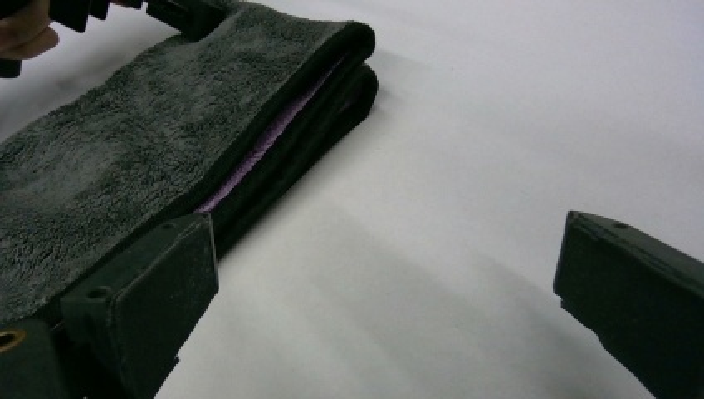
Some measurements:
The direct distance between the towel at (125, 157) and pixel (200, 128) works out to 4 centimeters.
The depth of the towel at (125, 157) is 16 centimeters.
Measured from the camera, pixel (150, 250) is 7 centimeters away.
